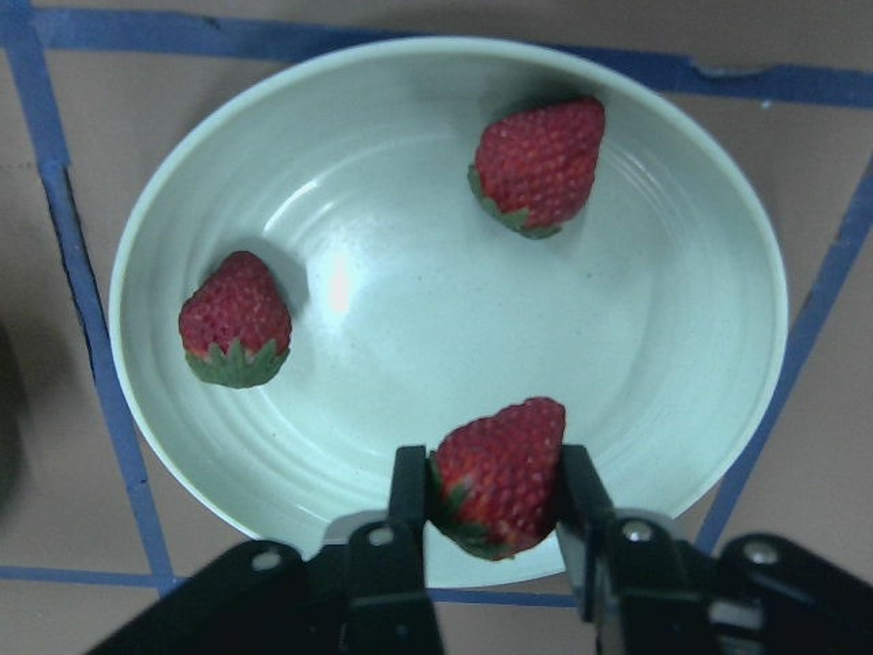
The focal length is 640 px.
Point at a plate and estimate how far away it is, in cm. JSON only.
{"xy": [641, 317], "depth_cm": 20.2}
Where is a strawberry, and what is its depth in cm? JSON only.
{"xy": [235, 321], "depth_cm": 17.4}
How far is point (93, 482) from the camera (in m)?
0.253
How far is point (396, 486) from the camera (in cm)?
13.2
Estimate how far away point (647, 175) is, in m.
0.167
